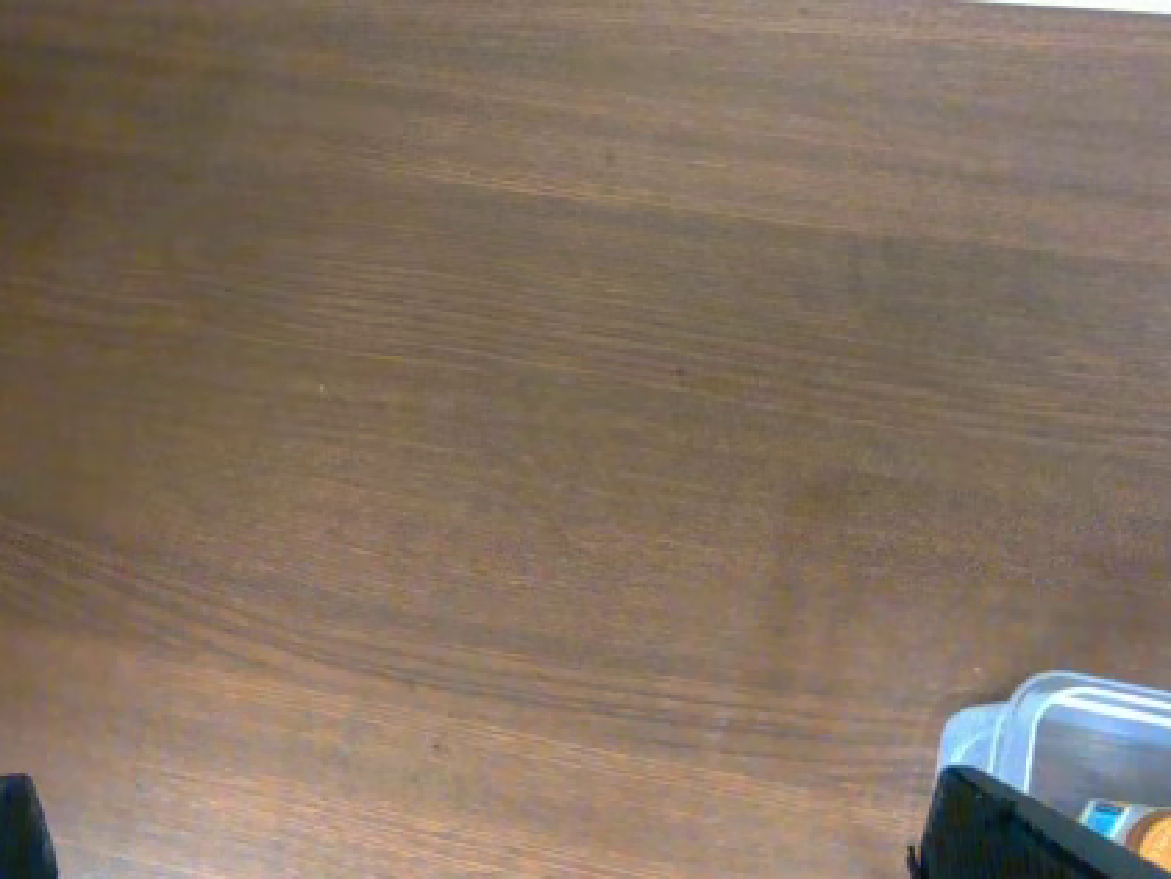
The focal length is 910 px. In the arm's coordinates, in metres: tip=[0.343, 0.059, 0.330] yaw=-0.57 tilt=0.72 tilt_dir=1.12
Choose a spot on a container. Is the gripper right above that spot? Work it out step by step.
Container: at (1069, 710)
Spot straight below the gripper: (571, 759)
Offset right in the image ≈ 0.181 m
Offset up in the image ≈ 0.019 m
Image right, in the arm's axes = (cos(yaw), sin(yaw)) = (cos(-0.57), sin(-0.57)) = (0.842, -0.540)
Image up, in the arm's axes = (-sin(yaw), cos(yaw)) = (0.540, 0.842)
Move = offset right * image right + offset up * image up = 0.181 * (0.842, -0.540) + 0.019 * (0.540, 0.842) = (0.163, -0.082) m
Target = tip + move = (0.343, 0.059) + (0.163, -0.082) = (0.506, -0.023) m
Distance to move = sqrt(0.163^2 + (-0.082)^2) = 0.182 m
Lined up (within 0.02 m)? 0.182 >= 0.02, so no
